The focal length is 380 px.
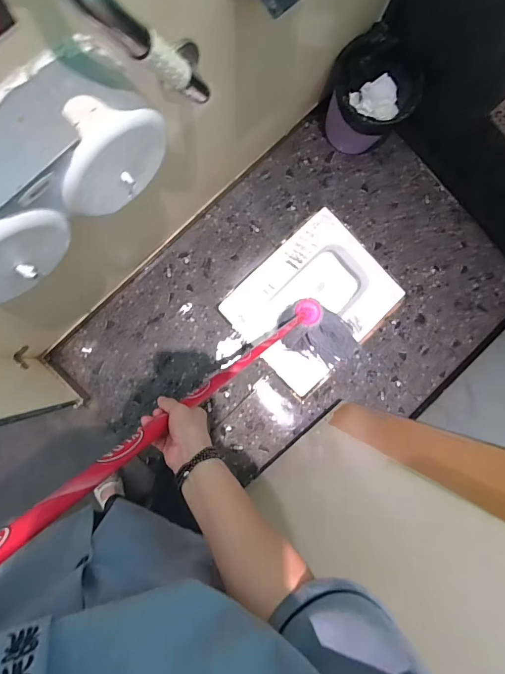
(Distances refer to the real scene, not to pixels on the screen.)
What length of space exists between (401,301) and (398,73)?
25.75 inches

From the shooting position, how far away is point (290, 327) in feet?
3.156

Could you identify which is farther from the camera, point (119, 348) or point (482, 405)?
point (119, 348)

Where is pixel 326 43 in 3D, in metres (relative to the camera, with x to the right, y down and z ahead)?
(0.189, -0.746, 0.975)

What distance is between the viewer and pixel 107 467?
1.268 feet

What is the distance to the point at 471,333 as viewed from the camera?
4.077 ft

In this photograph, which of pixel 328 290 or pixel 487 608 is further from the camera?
pixel 328 290

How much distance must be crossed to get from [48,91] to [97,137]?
6.4cm

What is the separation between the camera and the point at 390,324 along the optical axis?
4.060ft

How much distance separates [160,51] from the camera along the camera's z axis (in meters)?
0.428

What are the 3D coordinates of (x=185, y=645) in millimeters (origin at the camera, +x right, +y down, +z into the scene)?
(-43, 196, 234)

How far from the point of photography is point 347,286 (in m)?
1.319

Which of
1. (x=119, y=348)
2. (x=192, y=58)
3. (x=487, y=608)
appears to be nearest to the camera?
(x=487, y=608)

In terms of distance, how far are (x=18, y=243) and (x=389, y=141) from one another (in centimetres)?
117.4

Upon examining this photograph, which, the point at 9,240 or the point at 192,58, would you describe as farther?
the point at 192,58

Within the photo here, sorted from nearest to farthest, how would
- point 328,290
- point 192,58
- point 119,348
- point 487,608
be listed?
1. point 487,608
2. point 192,58
3. point 119,348
4. point 328,290

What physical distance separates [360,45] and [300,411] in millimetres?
1051

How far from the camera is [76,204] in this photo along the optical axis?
0.501 m

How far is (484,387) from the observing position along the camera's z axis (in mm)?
1070

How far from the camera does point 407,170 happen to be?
4.125 ft

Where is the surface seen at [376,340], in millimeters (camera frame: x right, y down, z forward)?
(405, 11, 1228)

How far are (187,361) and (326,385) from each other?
0.452m

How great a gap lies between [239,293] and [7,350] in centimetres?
65.6
